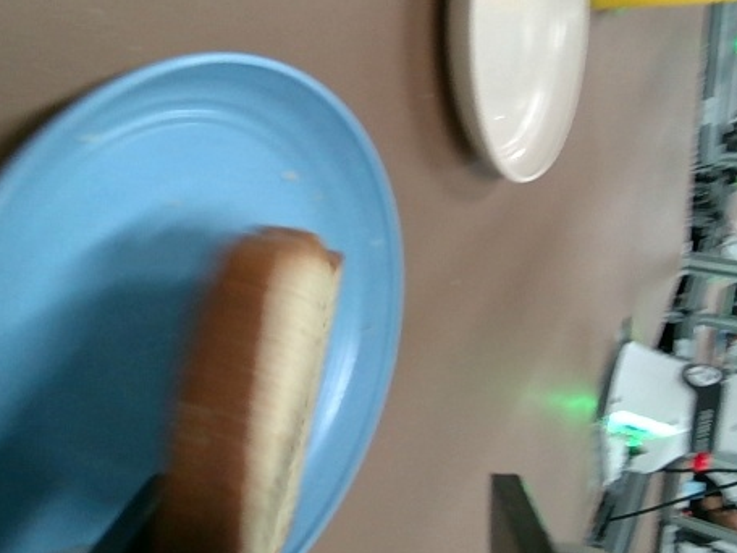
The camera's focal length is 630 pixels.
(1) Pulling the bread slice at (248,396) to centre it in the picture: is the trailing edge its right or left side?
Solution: left
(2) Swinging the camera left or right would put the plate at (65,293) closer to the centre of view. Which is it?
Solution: left
